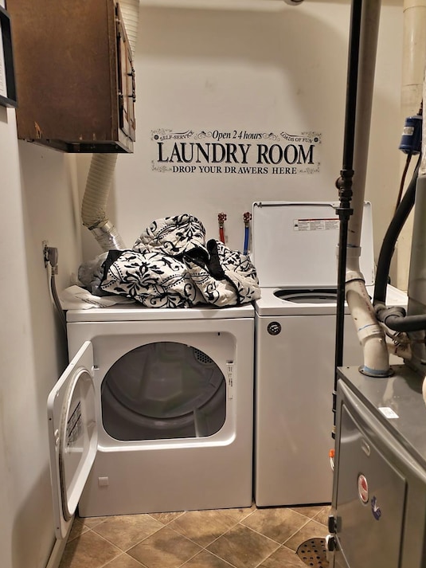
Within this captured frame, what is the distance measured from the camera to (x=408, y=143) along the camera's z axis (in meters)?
1.22

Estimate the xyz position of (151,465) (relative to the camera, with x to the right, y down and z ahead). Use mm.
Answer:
(-260, 772, 2005)

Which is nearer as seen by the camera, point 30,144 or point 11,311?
point 11,311

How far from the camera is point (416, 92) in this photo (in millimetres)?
2397

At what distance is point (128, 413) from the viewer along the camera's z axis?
83.9 inches

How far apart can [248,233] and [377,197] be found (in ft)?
2.51

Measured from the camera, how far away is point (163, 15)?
240 cm

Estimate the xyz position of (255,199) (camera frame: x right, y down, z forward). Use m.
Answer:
(0.24, -0.46, 2.59)

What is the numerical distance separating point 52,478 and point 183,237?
43.2 inches

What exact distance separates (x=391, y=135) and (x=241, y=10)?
40.1 inches

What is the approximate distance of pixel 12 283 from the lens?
55.1 inches

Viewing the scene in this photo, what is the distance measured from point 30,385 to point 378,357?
1.08 m

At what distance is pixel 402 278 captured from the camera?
8.29ft

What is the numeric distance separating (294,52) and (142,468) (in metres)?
2.17

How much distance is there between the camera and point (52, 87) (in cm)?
148

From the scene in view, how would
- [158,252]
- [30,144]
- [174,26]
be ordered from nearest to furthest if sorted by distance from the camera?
1. [30,144]
2. [158,252]
3. [174,26]

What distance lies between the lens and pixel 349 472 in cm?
113

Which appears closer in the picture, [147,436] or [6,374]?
[6,374]

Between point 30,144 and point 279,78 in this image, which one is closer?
point 30,144

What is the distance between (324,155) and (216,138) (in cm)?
60

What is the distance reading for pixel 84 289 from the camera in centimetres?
205

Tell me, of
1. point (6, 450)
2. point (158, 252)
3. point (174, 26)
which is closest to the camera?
point (6, 450)

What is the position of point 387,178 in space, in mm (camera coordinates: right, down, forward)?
(975, -587, 2642)
